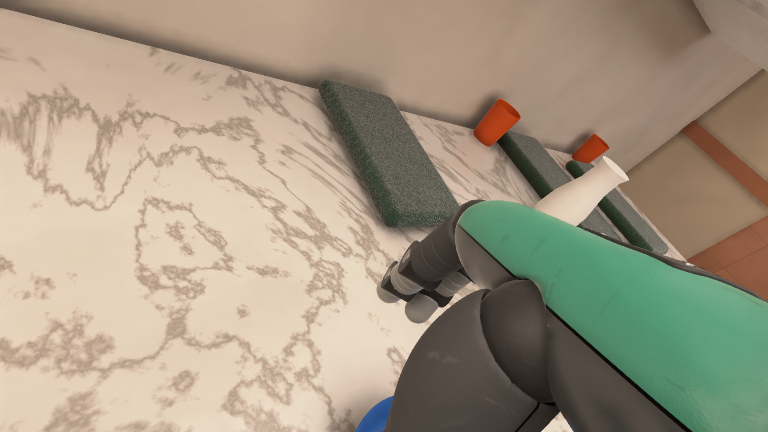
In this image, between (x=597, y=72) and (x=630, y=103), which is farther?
(x=630, y=103)

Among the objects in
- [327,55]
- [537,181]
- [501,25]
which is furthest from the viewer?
[537,181]

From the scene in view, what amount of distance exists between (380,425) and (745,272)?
2.494 meters

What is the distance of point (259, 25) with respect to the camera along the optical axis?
738mm

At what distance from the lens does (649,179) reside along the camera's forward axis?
2329 millimetres

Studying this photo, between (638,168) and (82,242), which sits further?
(638,168)

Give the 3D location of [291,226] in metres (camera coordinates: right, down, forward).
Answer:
(-0.143, 0.016, 0.572)

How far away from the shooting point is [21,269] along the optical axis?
0.358 m

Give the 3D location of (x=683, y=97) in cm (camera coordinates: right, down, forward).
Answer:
(148.5, -58.8, 184.0)

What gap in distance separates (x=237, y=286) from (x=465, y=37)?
853mm

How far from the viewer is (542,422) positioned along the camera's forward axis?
89 mm

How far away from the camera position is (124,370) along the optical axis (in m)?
0.351

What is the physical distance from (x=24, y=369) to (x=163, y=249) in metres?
0.163

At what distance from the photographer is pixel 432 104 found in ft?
3.718

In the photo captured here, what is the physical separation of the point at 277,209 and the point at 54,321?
293mm

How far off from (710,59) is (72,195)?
7.414ft

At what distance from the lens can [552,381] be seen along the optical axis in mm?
80

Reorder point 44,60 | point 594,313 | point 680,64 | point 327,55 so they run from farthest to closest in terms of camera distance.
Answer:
1. point 680,64
2. point 327,55
3. point 44,60
4. point 594,313

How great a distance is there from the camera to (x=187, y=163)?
0.543 m

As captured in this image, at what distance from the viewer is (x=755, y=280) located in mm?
1962

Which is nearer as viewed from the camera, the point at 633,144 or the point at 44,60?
the point at 44,60

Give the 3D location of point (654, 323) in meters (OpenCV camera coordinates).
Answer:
(0.048, 0.019, 0.066)

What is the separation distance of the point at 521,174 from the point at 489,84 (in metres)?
0.315
